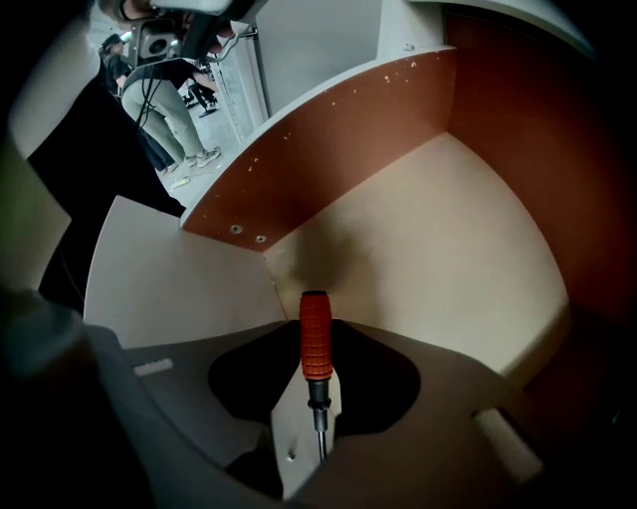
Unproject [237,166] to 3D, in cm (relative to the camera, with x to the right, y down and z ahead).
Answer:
(-5.5, -5.5, 8.4)

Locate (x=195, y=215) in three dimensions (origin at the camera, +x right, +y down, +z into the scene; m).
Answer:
(-0.099, -0.027, 0.098)

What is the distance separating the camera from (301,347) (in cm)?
9.8

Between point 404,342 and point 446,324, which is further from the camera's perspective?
point 446,324

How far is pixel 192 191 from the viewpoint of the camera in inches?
31.75

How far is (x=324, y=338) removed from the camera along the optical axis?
9.7 centimetres

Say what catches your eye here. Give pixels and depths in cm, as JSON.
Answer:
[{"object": "open drawer", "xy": [428, 240], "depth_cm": 11.8}, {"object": "screwdriver", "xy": [316, 349], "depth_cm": 9.5}]

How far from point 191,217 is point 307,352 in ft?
0.449

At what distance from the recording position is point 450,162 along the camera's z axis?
11.0 centimetres

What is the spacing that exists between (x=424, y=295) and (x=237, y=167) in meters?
0.179

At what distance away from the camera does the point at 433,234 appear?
0.383 ft

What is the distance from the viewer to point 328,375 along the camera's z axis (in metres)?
0.093

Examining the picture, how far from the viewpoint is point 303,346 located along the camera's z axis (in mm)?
96

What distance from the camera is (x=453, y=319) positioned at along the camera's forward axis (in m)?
0.100

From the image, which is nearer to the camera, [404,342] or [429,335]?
[404,342]

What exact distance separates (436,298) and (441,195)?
3.78 inches

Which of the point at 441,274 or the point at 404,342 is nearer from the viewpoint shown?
the point at 404,342

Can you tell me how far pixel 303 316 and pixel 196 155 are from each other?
148.6 cm
